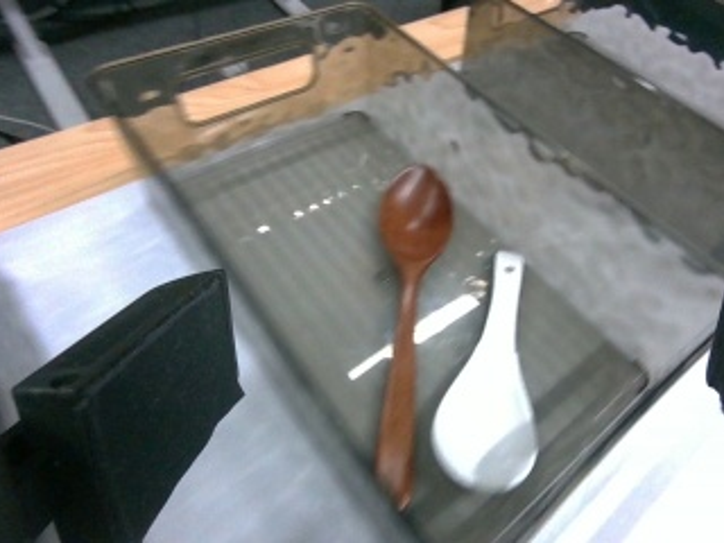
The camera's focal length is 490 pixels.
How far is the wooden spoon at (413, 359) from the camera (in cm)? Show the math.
Real span ≈ 17.0 cm
Opposite edges: (411, 499), (417, 166)
Apparent span = √((417 - 411)² + (499 - 166)²) = 333 px
Depth = focal length · real span / apparent span = 490 · 17.0 / 333 = 25.0 cm
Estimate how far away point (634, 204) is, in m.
0.211
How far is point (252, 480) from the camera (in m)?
0.197
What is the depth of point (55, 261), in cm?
24.7
